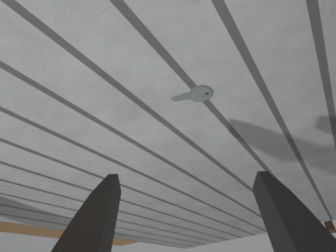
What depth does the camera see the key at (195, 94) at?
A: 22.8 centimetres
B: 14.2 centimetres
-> A
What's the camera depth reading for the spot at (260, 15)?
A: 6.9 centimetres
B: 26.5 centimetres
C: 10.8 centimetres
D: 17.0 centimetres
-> D
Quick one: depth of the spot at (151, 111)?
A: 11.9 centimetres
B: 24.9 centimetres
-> B
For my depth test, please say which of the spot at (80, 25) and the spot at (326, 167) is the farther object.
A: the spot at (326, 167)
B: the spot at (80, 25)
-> A
